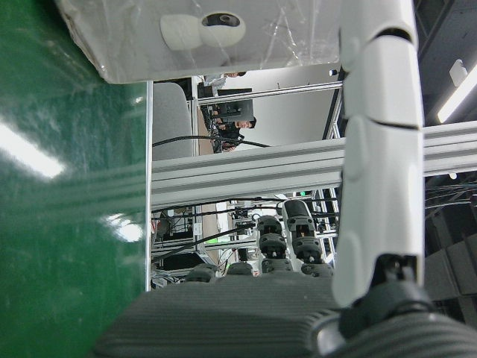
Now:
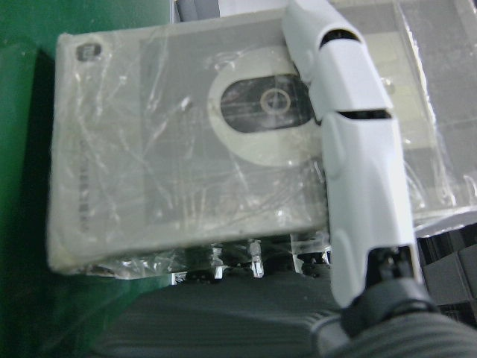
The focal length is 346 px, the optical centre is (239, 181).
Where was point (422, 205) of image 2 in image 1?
hidden
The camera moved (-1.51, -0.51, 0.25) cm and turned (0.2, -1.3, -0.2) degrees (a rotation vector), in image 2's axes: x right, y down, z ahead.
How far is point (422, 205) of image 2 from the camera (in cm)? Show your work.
Match in image 1: hidden, so can't triangulate
Estimated depth ~ 9.0 cm
